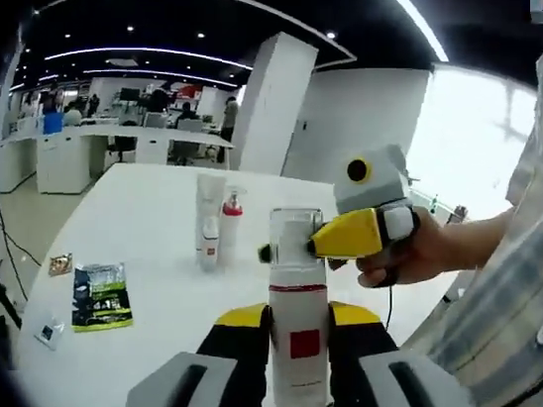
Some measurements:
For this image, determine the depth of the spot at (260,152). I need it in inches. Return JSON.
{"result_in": 115.0}
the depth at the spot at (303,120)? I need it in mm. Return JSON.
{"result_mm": 3637}
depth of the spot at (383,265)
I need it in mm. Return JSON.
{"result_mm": 189}
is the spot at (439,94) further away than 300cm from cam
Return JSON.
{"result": false}
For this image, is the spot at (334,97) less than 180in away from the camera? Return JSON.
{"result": true}
